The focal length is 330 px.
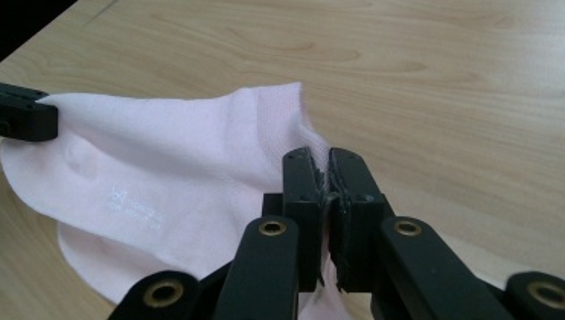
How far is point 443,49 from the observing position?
23.5 centimetres

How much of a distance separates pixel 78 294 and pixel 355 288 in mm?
200

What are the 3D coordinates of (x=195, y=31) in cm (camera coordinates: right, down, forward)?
(-8.8, -13.0, 33.6)

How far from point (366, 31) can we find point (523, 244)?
0.191 metres

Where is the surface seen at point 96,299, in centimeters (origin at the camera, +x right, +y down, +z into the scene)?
(-11.2, 8.4, 20.2)

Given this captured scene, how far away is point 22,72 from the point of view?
0.387 m

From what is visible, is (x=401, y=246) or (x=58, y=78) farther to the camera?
(x=58, y=78)

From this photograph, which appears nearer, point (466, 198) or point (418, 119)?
point (466, 198)

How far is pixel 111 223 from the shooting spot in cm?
15.2

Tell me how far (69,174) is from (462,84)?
0.240 metres

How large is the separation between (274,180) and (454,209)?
11.6cm

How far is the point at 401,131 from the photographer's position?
20.7 centimetres

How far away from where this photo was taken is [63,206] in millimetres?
166

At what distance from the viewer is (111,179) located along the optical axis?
6.49 inches

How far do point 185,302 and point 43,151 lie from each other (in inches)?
6.72

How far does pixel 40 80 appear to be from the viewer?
36.6 cm

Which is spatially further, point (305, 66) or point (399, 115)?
point (305, 66)

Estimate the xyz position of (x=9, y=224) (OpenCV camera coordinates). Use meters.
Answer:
(-0.206, 0.049, 0.256)

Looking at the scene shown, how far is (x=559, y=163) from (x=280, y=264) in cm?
18.5

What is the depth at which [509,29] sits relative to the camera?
229 millimetres

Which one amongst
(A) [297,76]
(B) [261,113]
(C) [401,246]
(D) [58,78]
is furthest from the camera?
(D) [58,78]

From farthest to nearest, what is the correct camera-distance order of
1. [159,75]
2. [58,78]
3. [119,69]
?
1. [58,78]
2. [119,69]
3. [159,75]

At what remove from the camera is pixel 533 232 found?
6.16 inches
